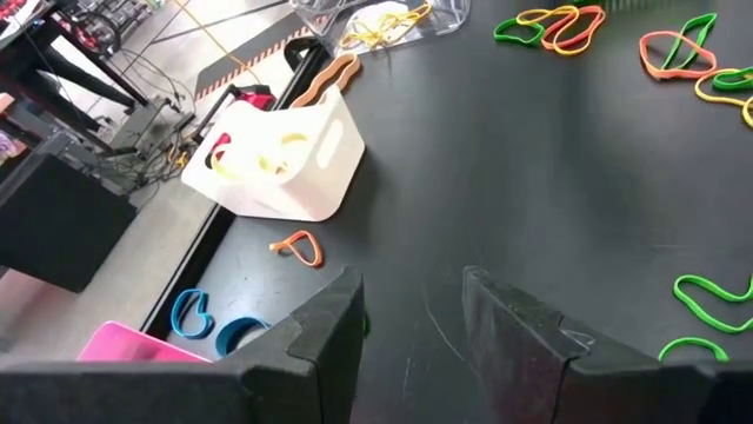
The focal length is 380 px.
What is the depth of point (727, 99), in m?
0.299
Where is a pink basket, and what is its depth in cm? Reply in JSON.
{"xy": [119, 345], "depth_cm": 38.8}
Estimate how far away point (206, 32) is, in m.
3.510
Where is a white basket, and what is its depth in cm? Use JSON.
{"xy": [297, 194], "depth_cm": 38.3}
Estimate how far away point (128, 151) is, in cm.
285.4
